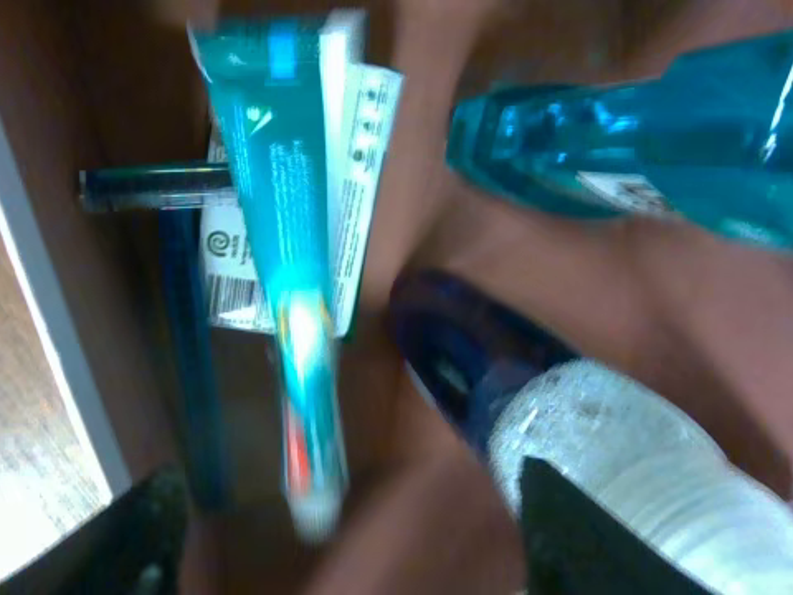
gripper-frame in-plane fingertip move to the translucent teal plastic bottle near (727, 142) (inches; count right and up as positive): [+3, +2]
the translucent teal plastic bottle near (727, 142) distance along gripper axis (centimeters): 2
